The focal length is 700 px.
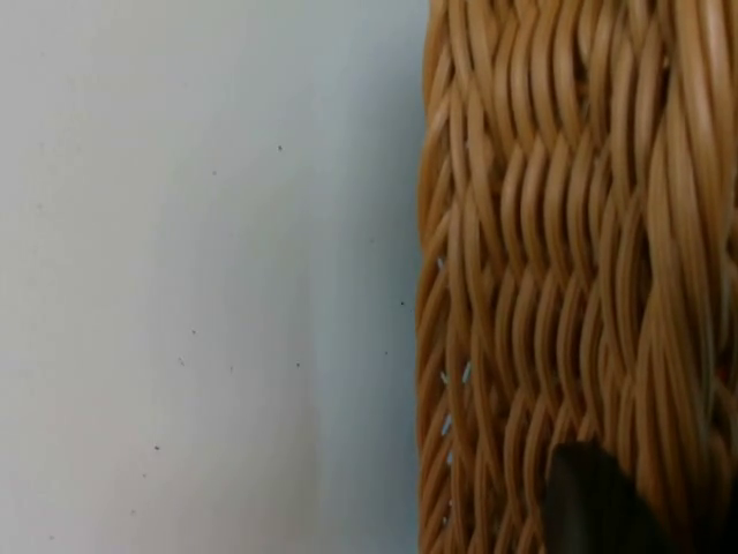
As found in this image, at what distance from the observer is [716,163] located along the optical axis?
0.313 ft

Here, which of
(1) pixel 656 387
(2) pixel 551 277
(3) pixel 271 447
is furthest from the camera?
(3) pixel 271 447

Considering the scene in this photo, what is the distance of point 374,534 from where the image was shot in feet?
0.88

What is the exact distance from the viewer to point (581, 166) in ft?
0.40

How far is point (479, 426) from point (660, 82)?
7.8cm

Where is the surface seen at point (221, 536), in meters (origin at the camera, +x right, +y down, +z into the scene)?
(-0.047, 0.076, 0.221)

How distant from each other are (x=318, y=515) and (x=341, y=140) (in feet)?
0.43

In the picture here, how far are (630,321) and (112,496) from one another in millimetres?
147

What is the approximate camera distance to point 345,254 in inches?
9.51

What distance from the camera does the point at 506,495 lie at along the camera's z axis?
0.499 feet

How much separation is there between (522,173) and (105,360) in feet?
0.39

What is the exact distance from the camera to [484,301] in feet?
0.47

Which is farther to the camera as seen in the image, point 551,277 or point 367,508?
point 367,508

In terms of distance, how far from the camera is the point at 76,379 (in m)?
0.18

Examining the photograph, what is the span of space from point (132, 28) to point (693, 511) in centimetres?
17.2

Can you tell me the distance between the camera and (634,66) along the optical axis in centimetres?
10.9

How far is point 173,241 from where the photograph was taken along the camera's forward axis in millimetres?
202

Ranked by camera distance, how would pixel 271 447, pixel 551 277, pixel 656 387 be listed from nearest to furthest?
pixel 656 387, pixel 551 277, pixel 271 447

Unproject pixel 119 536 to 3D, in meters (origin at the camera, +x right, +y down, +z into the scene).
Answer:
(-0.070, 0.067, 0.196)

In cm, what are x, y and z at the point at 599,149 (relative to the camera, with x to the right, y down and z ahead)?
(3.8, -2.4, 12.1)

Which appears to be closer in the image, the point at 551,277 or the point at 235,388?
the point at 551,277

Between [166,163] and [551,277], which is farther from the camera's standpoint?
[166,163]
